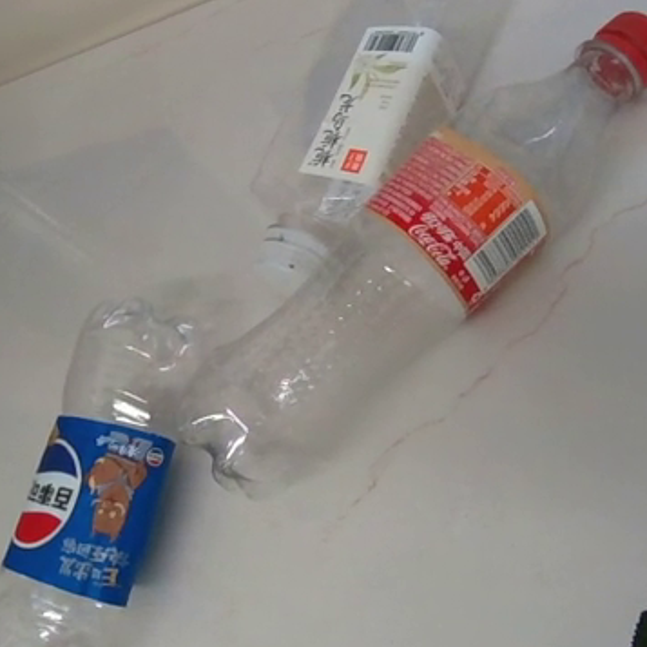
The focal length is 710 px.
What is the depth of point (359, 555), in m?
0.284
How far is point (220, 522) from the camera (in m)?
0.326
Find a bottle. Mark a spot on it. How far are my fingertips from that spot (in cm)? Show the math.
Where the fingertips would meet: at (283, 642), depth ≈ 9.4 cm
Bottle: at (497, 180), depth ≈ 25.6 cm
Forward = object depth - fingertip depth = 25.6 - 9.4 = 16.2 cm
Right of the fingertips ≈ 7.9 cm
Down from the fingertips ≈ -10.9 cm
Total distance = √(forward² + right² + down²) = √(16.2² + 7.9² + (-10.9)²) = 21.1 cm
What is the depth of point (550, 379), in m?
0.270
